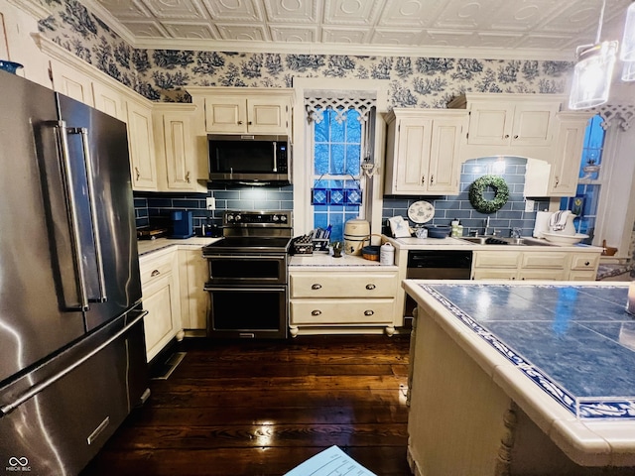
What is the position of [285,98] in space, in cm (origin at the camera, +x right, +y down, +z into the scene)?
(-30, -129, 250)

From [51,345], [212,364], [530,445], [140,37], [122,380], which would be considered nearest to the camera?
[530,445]

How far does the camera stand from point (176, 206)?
9.47ft

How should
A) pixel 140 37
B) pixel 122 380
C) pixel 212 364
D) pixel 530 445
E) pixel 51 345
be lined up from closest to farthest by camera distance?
pixel 530 445, pixel 51 345, pixel 122 380, pixel 212 364, pixel 140 37

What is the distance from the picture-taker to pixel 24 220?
99cm

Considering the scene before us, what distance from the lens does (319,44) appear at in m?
2.66

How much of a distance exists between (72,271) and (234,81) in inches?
93.3

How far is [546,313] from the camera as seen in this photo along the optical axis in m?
0.98

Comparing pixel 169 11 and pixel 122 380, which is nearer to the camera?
pixel 122 380

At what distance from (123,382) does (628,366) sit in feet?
6.90

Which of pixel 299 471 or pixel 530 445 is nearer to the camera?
pixel 530 445

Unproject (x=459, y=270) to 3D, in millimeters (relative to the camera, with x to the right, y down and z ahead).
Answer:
(1309, 297, 2482)

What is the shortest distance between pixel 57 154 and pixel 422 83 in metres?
3.03

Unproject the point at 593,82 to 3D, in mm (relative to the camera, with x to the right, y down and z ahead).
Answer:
(1212, -681, 1184)

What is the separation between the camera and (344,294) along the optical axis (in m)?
2.49

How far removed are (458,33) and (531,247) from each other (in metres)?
2.06

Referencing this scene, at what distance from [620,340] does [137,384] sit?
223 centimetres

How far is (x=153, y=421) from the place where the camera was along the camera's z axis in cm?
162

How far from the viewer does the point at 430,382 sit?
1163 mm

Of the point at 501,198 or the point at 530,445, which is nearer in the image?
the point at 530,445

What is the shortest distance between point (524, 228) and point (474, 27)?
2066 millimetres

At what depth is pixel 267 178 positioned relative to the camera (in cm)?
252

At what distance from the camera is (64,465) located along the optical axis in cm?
114
